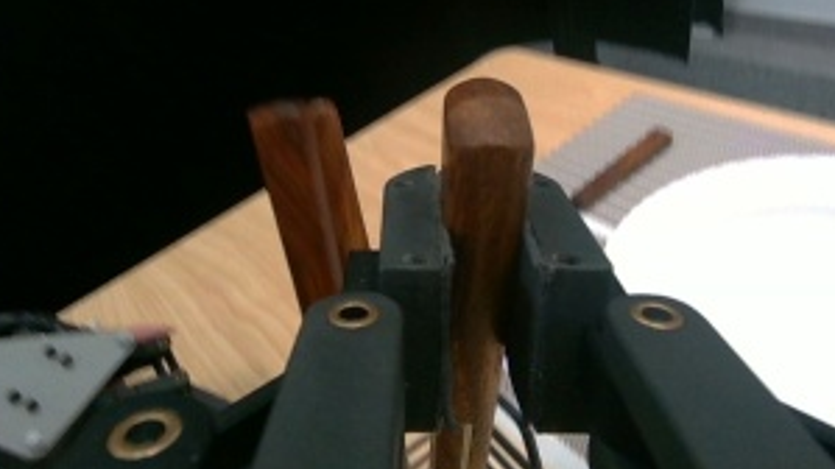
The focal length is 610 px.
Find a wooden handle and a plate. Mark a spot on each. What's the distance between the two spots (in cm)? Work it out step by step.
Wooden handle: pixel (300, 138), depth ≈ 16.5 cm
Plate: pixel (833, 255), depth ≈ 32.4 cm
Difference across the image ≈ 26.1 cm
Depth difference = 32.4 - 16.5 = 15.9 cm
Straight-line distance = sqrt(difference across the image^2 + depth difference^2) = sqrt(26.1^2 + 15.9^2) = 30.6 cm
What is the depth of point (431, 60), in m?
1.360
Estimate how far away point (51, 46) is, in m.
0.893
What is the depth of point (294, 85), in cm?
116.1
